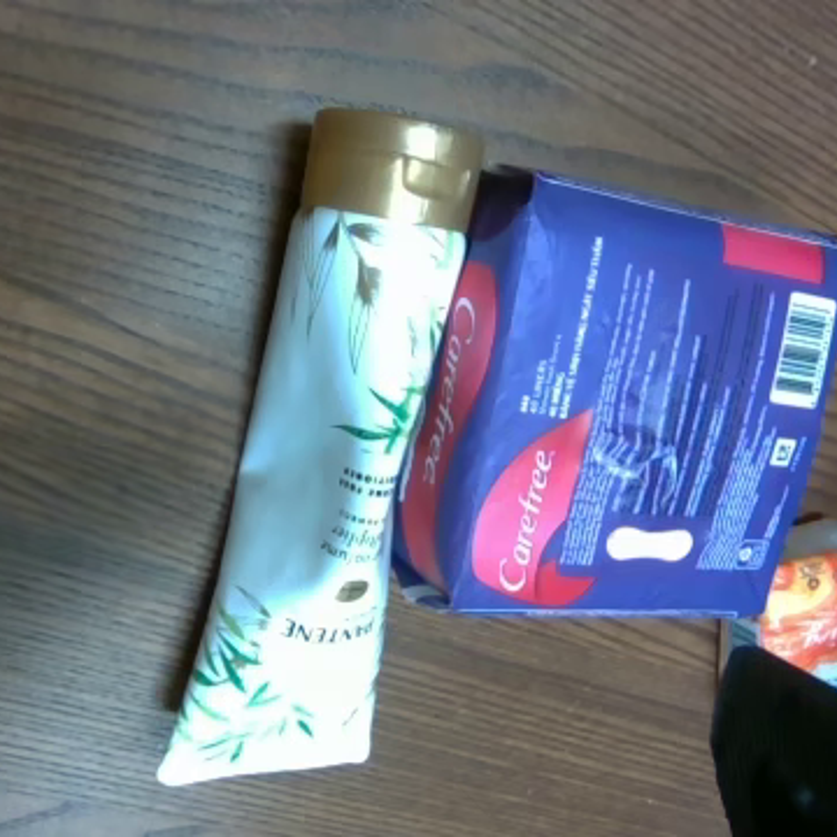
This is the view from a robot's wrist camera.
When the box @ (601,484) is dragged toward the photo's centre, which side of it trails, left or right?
Right
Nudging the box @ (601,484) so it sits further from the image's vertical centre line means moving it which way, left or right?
Right
